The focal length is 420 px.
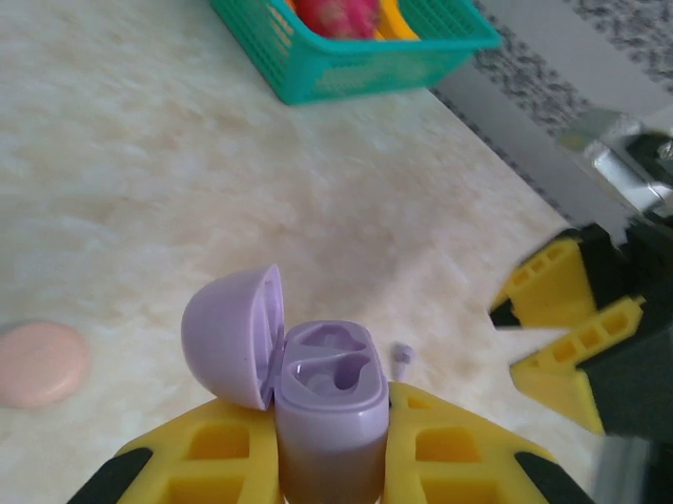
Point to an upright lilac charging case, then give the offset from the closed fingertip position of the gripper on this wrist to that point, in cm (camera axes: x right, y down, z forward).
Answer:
(326,395), offset (-0.1, -0.8, -1.6)

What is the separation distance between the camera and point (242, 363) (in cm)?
7.1

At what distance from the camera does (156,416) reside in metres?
0.258

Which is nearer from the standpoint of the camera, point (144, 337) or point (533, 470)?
point (533, 470)

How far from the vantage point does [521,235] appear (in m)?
0.525

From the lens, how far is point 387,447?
0.071m

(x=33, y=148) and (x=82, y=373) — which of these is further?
(x=33, y=148)

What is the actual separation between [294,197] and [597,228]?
25.3 cm

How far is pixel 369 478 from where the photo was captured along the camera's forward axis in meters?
0.073

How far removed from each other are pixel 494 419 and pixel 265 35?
16.98 inches

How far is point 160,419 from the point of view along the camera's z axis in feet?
0.847

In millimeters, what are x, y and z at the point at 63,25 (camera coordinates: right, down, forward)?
(-252, -218, 387)

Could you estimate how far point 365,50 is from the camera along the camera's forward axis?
15.31 inches

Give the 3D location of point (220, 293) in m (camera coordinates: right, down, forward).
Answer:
(-0.021, 0.007, 0.078)

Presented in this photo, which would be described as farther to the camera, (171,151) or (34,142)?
(171,151)

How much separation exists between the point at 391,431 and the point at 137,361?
9.50 inches

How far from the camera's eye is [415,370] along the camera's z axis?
0.355m

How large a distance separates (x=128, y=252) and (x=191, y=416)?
0.856 ft
